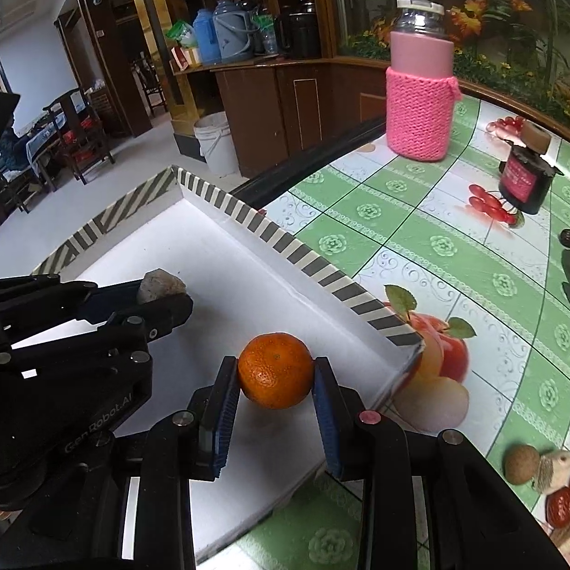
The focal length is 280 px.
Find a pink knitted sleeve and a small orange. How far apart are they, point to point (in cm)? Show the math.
Pink knitted sleeve: at (420, 105), depth ≈ 20.7 cm
Small orange: at (275, 364), depth ≈ 10.9 cm
Gap in the image plane ≈ 25.7 cm
Depth gap = 20.7 − 10.9 = 9.8 cm
Total distance = √(gap in the image plane² + depth gap²) = √(25.7² + 9.8²) = 27.5 cm
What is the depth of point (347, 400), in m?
0.091
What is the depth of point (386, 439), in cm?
6.7
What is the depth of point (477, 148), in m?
0.274
